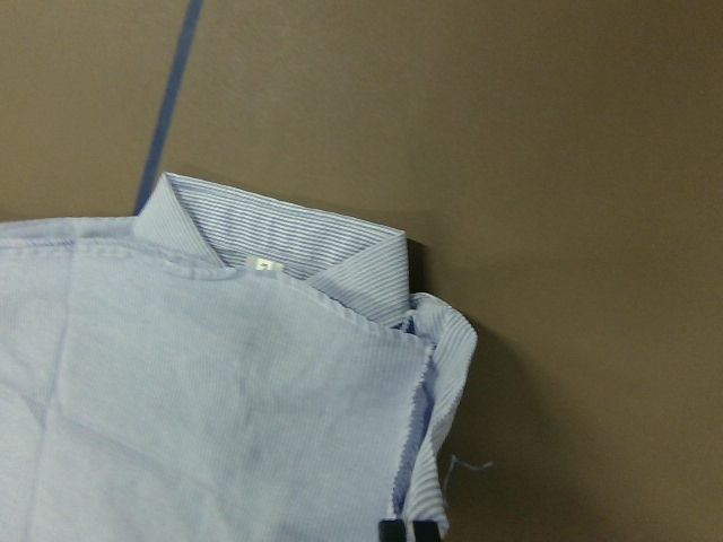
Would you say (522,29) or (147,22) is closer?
(522,29)

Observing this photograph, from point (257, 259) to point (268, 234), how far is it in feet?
0.057

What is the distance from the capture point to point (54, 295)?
0.372 m

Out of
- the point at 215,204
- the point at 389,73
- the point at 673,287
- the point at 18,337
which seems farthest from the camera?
the point at 18,337

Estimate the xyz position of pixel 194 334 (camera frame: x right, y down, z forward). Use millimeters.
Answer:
(-108, 42, 336)

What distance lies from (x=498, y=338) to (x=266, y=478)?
0.165m

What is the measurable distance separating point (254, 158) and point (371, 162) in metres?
0.075

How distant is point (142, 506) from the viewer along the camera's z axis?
356 millimetres

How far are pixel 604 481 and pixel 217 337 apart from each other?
234 millimetres

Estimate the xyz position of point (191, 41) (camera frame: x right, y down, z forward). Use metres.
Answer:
(-0.109, -0.145, 0.331)

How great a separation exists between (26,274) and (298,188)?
223mm

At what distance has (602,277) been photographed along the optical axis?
0.263 m

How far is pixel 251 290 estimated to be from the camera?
1.055 ft

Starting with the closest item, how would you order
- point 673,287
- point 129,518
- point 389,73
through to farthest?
point 673,287
point 389,73
point 129,518

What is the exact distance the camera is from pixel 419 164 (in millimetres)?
290

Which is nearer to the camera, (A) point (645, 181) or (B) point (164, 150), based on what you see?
(A) point (645, 181)

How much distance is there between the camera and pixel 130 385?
35.3 centimetres

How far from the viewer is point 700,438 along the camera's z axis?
0.252 m

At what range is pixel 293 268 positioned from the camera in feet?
1.027

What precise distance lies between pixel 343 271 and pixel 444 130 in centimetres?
9.5

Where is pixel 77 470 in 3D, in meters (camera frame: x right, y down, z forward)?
(-0.204, 0.143, 0.371)

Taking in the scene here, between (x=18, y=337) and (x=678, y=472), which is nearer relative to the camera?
(x=678, y=472)

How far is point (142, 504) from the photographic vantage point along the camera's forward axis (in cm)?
35.6
